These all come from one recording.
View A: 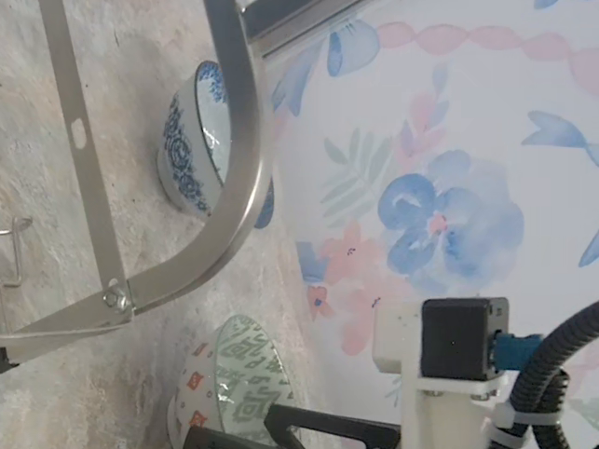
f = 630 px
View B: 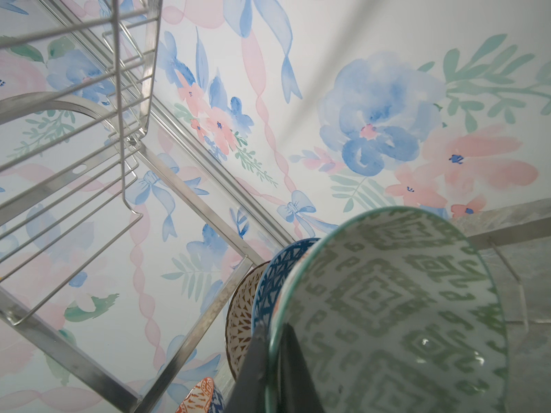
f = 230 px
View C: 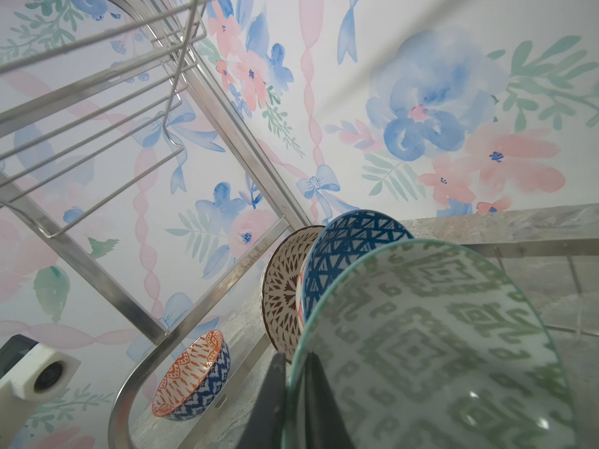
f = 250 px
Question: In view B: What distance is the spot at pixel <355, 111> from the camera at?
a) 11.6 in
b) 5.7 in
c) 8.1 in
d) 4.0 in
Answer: a

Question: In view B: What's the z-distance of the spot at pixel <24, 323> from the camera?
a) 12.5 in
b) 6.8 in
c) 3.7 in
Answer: b

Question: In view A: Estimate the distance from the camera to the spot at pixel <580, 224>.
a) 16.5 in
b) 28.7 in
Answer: b

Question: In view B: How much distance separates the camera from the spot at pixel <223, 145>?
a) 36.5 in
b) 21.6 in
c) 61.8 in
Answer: b

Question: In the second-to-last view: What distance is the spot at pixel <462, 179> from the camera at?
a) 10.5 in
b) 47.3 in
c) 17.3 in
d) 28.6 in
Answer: a

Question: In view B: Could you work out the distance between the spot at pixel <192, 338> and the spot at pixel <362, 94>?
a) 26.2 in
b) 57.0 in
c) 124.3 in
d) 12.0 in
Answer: d

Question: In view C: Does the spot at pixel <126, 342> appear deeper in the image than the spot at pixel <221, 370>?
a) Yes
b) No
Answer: a

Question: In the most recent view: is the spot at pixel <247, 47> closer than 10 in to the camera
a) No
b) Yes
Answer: a

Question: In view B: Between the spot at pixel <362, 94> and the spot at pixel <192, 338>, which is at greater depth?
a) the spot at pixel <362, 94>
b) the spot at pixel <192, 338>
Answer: a

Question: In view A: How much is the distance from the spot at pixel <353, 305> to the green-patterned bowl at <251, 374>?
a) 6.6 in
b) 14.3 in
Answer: b

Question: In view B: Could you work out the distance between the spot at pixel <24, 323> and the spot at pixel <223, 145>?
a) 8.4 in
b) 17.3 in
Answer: b

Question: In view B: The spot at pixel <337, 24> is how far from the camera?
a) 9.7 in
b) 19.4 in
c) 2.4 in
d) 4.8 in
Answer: a

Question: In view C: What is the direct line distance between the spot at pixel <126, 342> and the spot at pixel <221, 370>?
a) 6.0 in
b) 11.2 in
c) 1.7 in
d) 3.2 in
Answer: b

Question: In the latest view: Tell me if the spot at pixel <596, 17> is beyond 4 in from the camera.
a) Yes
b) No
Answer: a

